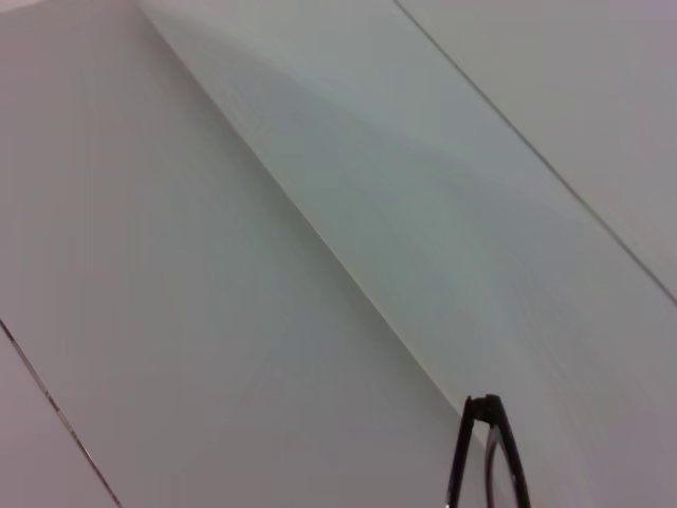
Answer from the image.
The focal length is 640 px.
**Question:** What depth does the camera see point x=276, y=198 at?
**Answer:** 33.1 in.

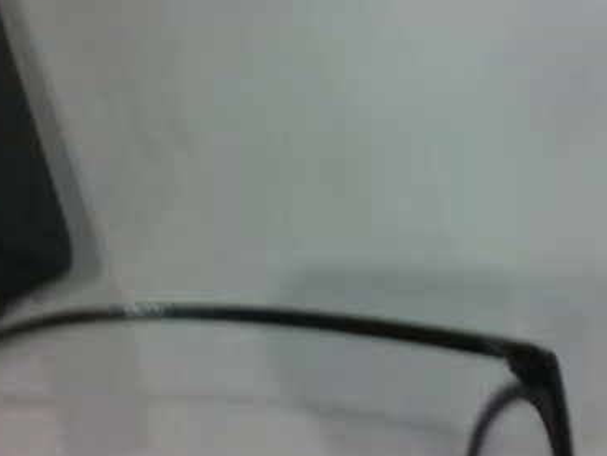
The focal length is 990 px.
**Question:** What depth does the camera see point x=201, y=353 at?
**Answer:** 9.4 in.

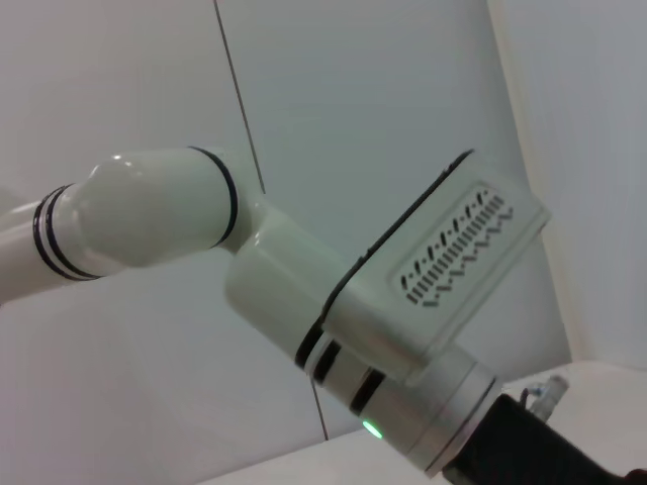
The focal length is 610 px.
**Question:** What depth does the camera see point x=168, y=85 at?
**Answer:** 29.5 in.

